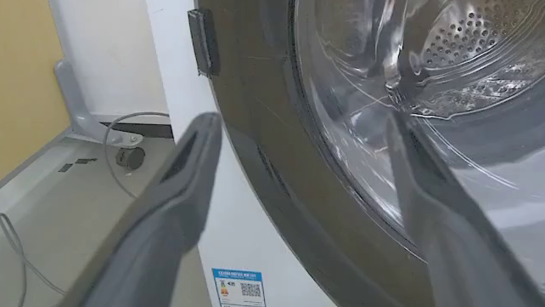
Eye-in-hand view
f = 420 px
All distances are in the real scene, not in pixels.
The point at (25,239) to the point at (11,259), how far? 2 in.
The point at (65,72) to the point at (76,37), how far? 4 in.
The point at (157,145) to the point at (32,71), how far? 13 in.
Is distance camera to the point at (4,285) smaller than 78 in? Yes.
